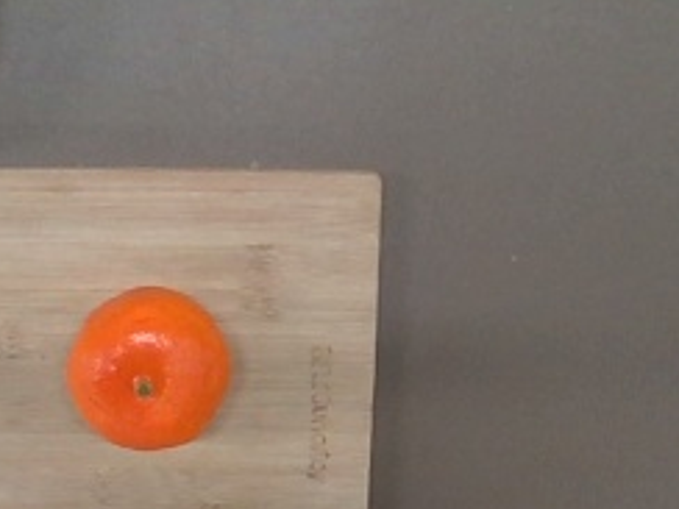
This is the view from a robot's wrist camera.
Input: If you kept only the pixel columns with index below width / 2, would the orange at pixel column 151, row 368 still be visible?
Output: yes
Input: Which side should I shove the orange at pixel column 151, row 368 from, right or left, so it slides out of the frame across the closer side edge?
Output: right
